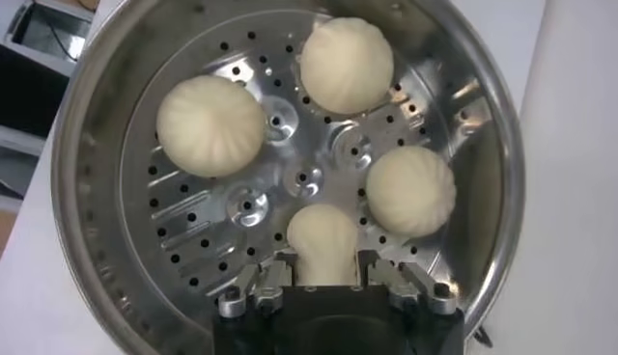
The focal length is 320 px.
What's the length of the vector from the surface at x=135, y=130 to the surface at x=229, y=68 in centimeters?
8.6
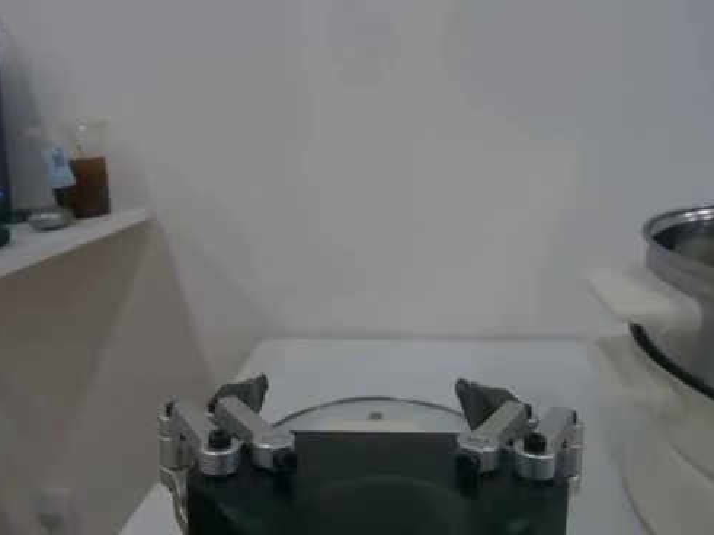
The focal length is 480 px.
What's the length of the vector from the surface at x=41, y=303 to the surface at x=28, y=220 in centimeters?
23.5
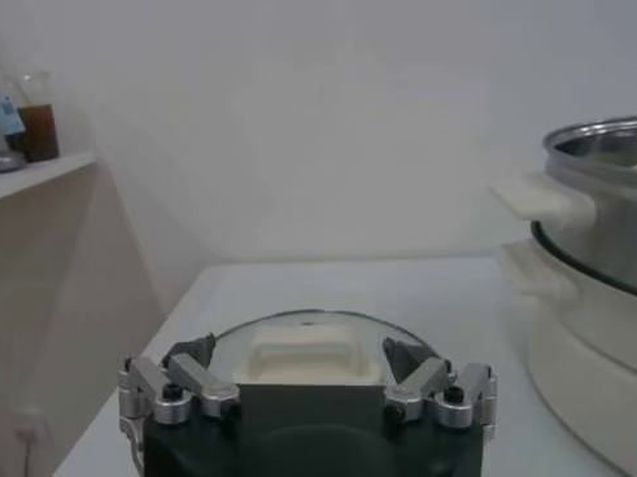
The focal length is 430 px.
What's the length of the vector from the surface at x=239, y=279 to the surface at x=77, y=29 in centimeters?
44.3
